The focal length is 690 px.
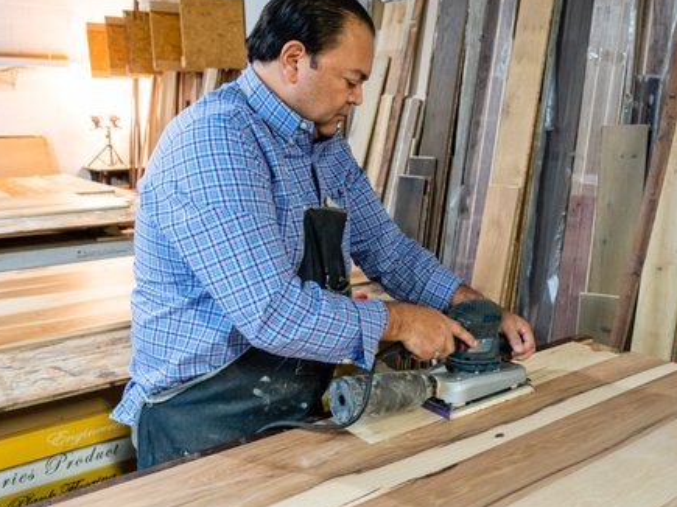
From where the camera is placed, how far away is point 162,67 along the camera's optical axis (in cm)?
566

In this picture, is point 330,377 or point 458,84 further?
point 458,84

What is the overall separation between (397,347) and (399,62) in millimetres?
2618

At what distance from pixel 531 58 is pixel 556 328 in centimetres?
122

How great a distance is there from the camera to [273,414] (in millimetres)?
1603

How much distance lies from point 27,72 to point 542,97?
5.56 m

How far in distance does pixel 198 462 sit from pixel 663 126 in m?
2.11

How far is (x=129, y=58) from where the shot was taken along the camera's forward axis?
242 inches

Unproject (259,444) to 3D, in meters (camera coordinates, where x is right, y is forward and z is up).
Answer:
(-0.14, 1.26, -0.35)

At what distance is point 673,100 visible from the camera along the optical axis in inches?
97.5

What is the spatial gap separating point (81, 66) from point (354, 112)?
4.19 m

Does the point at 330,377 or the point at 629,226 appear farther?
the point at 629,226

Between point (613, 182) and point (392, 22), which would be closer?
point (613, 182)

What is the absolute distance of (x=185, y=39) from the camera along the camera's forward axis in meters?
5.15

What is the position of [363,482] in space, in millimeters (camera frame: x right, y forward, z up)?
(41, 1127, -375)

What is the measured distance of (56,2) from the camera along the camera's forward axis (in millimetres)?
6853

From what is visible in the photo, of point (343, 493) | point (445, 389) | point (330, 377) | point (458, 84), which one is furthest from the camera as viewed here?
point (458, 84)

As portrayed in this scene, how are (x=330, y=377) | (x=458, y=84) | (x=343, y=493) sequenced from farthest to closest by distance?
1. (x=458, y=84)
2. (x=330, y=377)
3. (x=343, y=493)

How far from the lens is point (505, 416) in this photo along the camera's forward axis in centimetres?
137

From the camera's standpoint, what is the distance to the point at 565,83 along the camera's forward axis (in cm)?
298

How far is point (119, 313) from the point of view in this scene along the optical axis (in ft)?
7.57

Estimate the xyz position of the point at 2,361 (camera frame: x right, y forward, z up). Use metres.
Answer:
(-0.90, 1.92, -0.29)

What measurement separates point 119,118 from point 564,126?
547 centimetres
